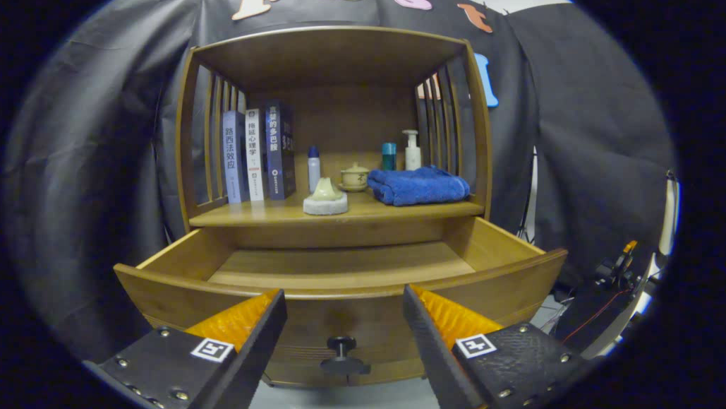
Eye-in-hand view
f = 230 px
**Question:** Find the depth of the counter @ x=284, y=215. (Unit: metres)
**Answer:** 0.369 metres

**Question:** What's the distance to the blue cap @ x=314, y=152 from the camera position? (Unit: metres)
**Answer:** 0.580 metres

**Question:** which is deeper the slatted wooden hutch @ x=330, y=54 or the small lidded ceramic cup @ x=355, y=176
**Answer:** The small lidded ceramic cup

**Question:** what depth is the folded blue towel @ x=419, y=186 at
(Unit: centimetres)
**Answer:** 40.6 centimetres

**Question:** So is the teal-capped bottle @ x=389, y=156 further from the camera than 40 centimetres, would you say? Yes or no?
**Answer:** Yes

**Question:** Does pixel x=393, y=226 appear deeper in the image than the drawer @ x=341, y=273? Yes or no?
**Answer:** Yes

